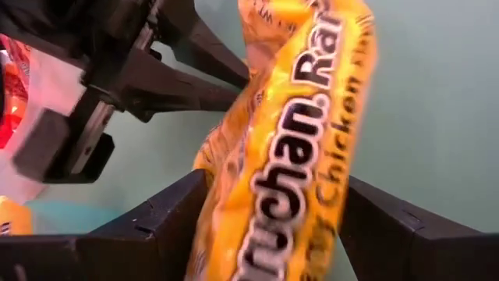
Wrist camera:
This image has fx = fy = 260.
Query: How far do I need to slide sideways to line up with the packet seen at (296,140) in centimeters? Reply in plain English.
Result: The left-right offset of the packet seen at (296,140) with respect to the end effector is 0.2 cm right.
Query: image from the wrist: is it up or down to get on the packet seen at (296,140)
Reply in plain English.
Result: For pointing at the packet seen at (296,140), the required shift in the wrist image is up.
